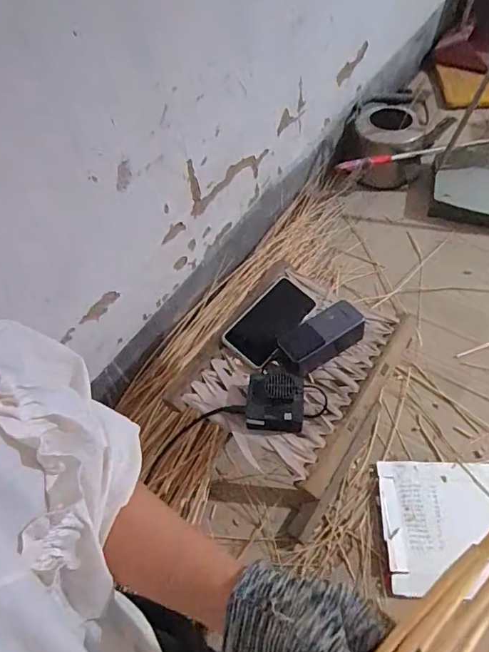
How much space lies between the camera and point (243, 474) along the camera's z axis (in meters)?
0.885

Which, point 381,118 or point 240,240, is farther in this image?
point 381,118

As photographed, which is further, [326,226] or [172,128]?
[326,226]

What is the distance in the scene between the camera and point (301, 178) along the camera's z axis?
1244 millimetres

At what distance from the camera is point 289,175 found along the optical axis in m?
1.181

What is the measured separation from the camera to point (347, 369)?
0.664 metres

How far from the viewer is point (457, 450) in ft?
2.929

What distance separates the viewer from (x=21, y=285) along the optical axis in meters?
0.638

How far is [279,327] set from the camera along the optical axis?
89.0 centimetres

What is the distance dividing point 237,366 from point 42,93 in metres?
0.419

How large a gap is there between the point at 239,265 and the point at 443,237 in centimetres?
62.1

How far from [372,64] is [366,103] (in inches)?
4.28

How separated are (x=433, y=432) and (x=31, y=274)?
0.804 m

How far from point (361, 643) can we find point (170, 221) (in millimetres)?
686

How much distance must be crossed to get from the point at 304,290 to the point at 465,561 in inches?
20.47

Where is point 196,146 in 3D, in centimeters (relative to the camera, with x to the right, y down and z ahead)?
(-8.4, -31.1, 77.3)

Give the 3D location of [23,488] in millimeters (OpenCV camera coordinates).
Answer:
(-125, 92, 252)

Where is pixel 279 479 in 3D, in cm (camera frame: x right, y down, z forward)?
(6.9, 30.4, 87.7)

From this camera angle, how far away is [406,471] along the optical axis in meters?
0.865

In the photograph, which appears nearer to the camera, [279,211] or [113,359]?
[113,359]

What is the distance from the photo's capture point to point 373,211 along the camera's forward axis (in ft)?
4.409

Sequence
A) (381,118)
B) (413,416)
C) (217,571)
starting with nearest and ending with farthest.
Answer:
(217,571), (413,416), (381,118)

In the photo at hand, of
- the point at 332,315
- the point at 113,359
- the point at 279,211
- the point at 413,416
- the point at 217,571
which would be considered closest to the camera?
the point at 217,571
